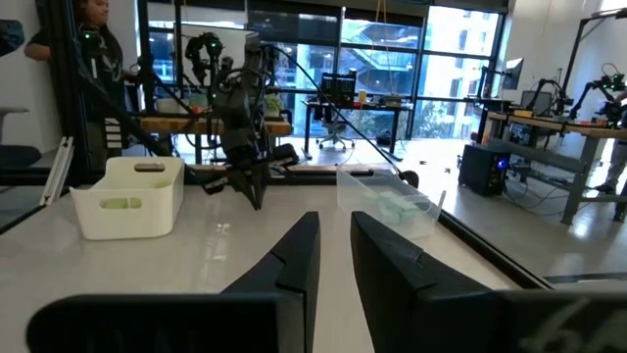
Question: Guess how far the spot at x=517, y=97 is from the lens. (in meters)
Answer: 3.71 meters

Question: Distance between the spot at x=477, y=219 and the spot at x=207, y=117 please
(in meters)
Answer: 2.31 meters

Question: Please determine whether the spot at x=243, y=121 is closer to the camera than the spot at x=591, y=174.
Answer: yes

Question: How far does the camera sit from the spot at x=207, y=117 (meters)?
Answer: 1.72 meters

